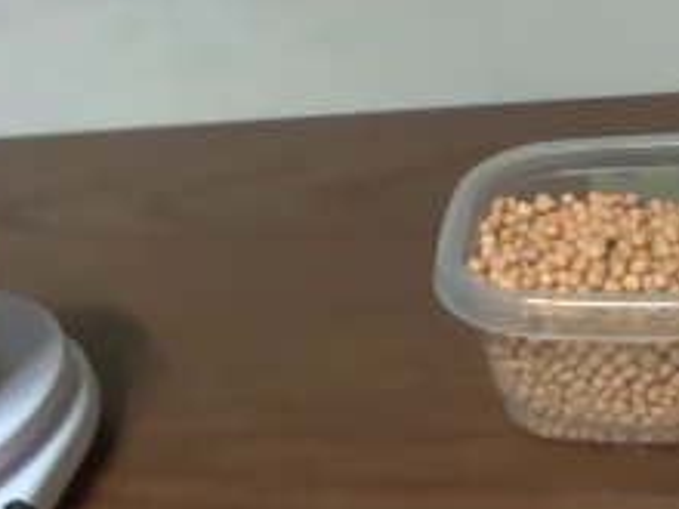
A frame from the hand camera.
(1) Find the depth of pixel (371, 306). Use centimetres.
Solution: Approximately 44.9cm.
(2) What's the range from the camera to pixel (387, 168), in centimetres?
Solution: Somewhere near 56.6cm.
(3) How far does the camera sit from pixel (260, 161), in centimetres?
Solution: I'd estimate 60.0cm.
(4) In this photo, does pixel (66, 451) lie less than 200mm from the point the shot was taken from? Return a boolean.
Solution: false
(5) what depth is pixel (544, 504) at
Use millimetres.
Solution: Estimated at 326mm.
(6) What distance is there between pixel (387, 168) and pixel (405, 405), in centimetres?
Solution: Just about 21.0cm.
